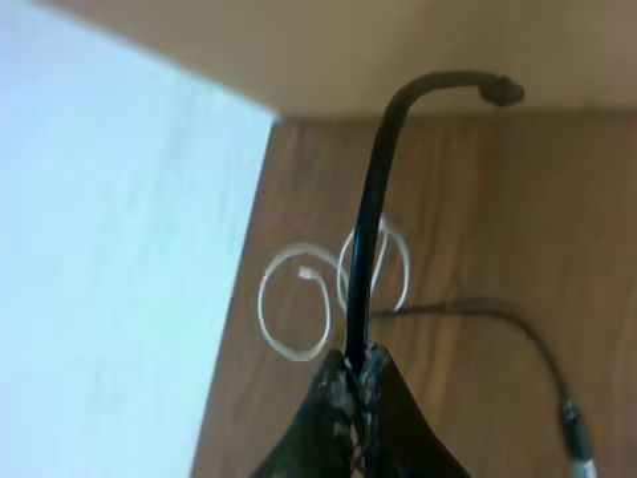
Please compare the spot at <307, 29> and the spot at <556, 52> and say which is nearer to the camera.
Of the spot at <307, 29> and the spot at <556, 52>, the shallower in depth is the spot at <556, 52>.

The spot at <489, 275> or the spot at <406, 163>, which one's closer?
In the comparison between the spot at <406, 163> and the spot at <489, 275>, the closer to the camera is the spot at <489, 275>.

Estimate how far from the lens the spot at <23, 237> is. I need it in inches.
The distance between the lens and the spot at <23, 237> is 17.8 inches.

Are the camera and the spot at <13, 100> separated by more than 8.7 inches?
yes

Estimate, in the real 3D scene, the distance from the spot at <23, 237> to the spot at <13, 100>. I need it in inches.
Taking depth into account, the spot at <23, 237> and the spot at <13, 100> are 5.2 inches apart.

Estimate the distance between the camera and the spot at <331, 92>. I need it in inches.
The spot at <331, 92> has a depth from the camera of 18.0 inches.

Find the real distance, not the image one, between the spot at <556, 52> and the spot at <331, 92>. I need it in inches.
Taking depth into account, the spot at <556, 52> and the spot at <331, 92> are 9.4 inches apart.

